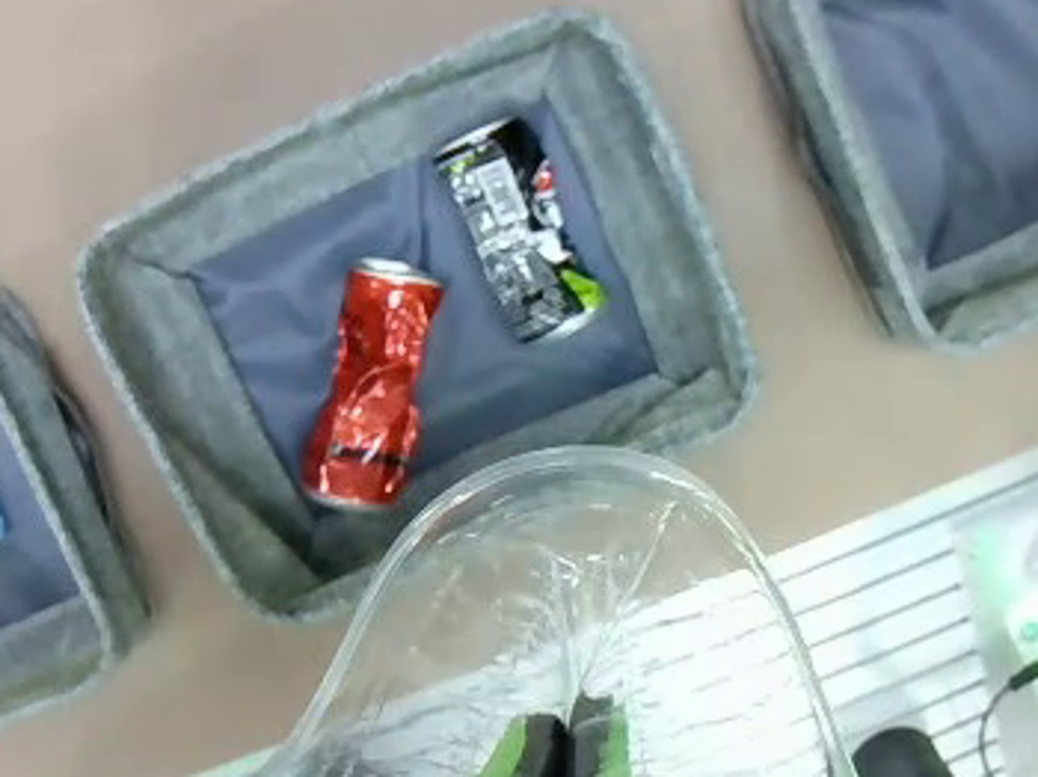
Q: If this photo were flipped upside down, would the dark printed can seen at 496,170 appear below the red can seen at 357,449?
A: yes
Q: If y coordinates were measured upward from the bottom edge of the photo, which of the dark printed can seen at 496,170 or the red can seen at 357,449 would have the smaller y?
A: the red can
